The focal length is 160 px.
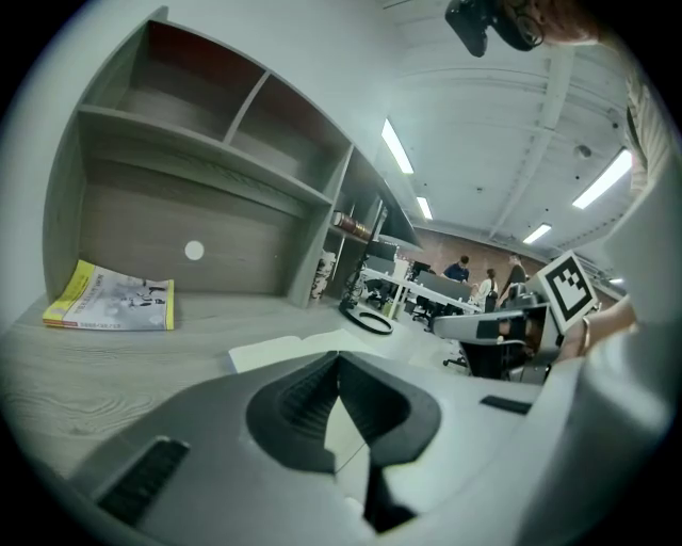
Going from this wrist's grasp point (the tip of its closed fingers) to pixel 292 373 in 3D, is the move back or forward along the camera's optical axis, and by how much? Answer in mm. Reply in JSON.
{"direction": "back", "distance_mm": 43}

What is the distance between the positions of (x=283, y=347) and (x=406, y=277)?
102.97 inches

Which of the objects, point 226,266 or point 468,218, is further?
point 468,218

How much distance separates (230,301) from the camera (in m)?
0.383

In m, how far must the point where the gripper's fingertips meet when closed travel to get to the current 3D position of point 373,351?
0.295

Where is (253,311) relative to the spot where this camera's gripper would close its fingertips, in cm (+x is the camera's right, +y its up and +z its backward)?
(-22.3, -4.7, -26.7)

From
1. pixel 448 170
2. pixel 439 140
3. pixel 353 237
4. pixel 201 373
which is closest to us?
pixel 201 373

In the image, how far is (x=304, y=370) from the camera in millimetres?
72

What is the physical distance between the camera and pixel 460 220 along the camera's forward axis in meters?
3.773

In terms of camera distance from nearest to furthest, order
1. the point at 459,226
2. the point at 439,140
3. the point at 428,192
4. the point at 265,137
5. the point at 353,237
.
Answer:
the point at 265,137, the point at 353,237, the point at 439,140, the point at 428,192, the point at 459,226

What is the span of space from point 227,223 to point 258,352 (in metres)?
0.343

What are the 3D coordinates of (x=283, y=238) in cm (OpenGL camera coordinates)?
(-17.8, 11.3, -51.1)

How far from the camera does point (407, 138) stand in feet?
6.232

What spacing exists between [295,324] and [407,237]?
38.4 centimetres

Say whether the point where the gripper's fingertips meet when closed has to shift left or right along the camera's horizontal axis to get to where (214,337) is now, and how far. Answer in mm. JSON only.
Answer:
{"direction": "left", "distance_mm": 229}

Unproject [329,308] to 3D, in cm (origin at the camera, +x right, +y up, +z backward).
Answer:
(-2.8, -13.0, -56.4)

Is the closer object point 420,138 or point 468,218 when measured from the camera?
point 420,138

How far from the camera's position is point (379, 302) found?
326.0cm

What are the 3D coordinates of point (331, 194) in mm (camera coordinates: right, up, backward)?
(-17, 231, -448)

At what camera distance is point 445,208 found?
3.553 metres

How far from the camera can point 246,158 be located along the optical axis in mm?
245

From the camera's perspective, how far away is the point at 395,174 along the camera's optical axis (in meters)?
2.957

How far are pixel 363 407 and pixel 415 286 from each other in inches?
97.97

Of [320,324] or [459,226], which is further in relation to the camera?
[459,226]

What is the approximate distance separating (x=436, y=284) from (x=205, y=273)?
2545 millimetres

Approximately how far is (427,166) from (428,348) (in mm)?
3043

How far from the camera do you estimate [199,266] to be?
0.349 meters
